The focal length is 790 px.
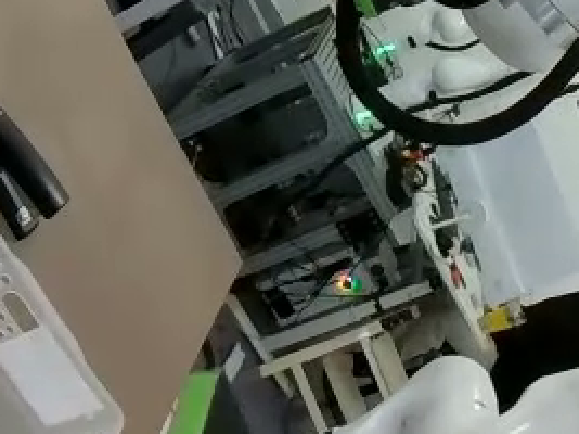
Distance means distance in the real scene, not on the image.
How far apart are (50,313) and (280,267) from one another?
2.346m

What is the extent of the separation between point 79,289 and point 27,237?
0.248ft

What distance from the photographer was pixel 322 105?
2396 mm

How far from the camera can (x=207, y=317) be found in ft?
3.063

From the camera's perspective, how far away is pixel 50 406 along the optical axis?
1.972 ft

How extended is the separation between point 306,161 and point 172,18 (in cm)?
64.0

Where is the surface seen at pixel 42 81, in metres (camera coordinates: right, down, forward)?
(-0.258, -0.133, 0.782)

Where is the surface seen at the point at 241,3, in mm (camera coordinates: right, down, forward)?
(-259, -1069, 3894)

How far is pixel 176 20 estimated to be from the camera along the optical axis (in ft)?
8.219

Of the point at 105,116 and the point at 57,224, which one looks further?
the point at 105,116

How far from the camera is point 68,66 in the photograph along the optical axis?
83.9cm

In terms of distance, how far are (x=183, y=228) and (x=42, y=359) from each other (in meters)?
0.394

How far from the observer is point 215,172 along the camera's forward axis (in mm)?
2755

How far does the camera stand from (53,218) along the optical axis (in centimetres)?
73.4

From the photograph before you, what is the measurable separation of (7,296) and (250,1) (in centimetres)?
367.0

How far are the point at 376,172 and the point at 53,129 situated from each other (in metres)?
1.874

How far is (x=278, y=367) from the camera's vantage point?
2.926m

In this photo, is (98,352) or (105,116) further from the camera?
(105,116)

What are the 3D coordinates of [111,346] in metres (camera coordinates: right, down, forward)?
(-0.173, 0.126, 0.747)

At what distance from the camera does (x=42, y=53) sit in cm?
79.9
